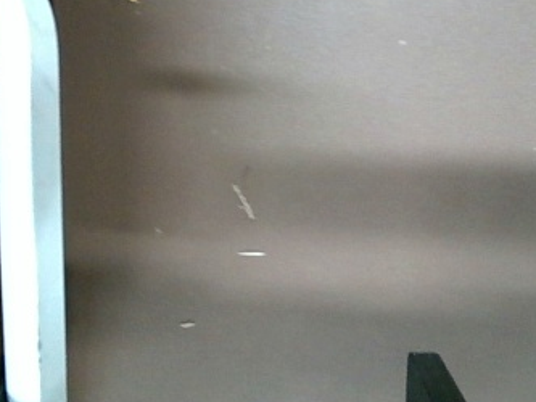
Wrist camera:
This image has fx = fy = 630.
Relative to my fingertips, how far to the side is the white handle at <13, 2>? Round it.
4cm left, more or less.
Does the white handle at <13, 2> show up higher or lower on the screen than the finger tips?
The white handle at <13, 2> is higher in the shot.
